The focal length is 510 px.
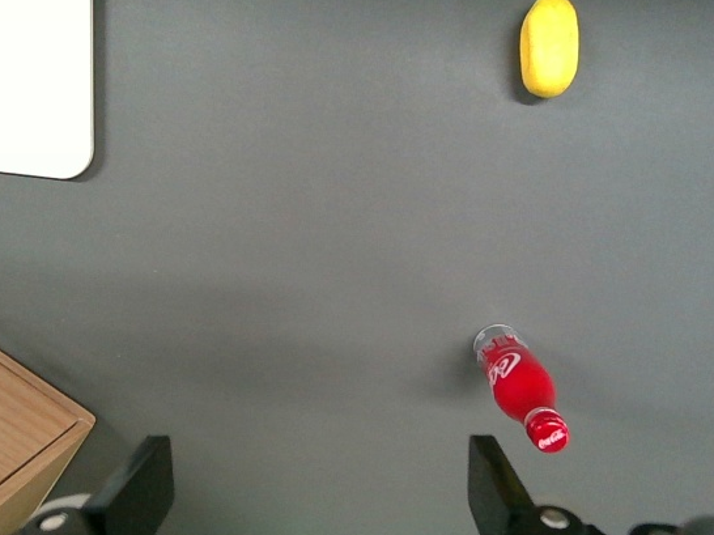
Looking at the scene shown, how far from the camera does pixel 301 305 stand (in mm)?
542

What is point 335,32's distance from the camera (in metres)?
0.48

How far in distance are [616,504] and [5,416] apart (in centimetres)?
67.1

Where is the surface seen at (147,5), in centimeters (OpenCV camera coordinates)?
(-20.4, -25.5, 48.4)

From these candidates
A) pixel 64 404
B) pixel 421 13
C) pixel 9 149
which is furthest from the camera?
pixel 64 404

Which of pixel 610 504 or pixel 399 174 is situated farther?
pixel 610 504

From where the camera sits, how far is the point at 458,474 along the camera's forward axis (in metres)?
0.58

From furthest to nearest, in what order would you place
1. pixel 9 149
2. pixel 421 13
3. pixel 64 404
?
pixel 64 404 > pixel 9 149 > pixel 421 13

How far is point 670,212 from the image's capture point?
0.51 metres

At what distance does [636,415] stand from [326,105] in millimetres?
472

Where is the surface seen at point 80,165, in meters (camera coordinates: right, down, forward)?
(-0.287, -0.106, 0.515)

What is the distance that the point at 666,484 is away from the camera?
1.881 feet

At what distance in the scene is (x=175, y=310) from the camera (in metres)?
0.55

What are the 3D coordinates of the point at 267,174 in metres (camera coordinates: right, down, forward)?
(-0.092, -0.095, 0.514)

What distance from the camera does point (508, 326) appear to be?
0.54 meters

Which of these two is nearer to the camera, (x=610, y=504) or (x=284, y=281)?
(x=284, y=281)

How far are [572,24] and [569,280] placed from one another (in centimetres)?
24.4

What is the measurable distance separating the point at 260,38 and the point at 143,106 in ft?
0.45

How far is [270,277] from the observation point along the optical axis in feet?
1.76

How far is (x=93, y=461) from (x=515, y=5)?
2.224 feet

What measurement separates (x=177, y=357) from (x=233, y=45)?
0.34 meters

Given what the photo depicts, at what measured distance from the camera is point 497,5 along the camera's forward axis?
47.5cm

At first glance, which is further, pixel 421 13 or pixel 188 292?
pixel 188 292
